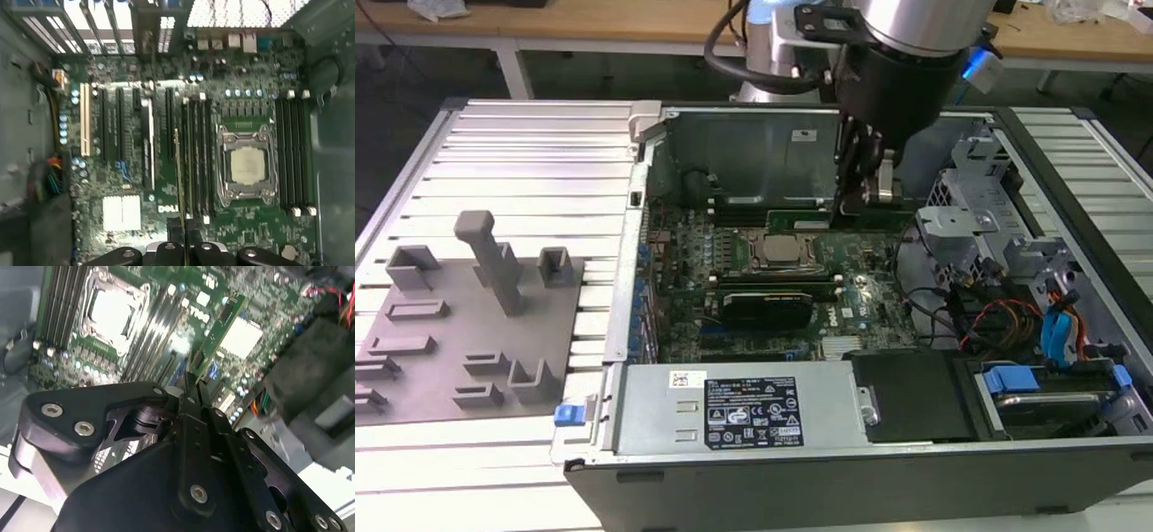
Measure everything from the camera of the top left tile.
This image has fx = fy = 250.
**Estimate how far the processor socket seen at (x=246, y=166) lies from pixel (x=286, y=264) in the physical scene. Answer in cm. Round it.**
roughly 22 cm

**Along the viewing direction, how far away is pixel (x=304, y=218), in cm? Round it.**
Depth: 33 cm.

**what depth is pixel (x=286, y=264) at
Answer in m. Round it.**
Maybe 0.10 m.

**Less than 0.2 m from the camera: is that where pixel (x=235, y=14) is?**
no

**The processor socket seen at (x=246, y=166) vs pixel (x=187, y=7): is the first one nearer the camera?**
no

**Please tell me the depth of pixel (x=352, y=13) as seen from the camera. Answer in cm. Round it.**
It's about 22 cm away.

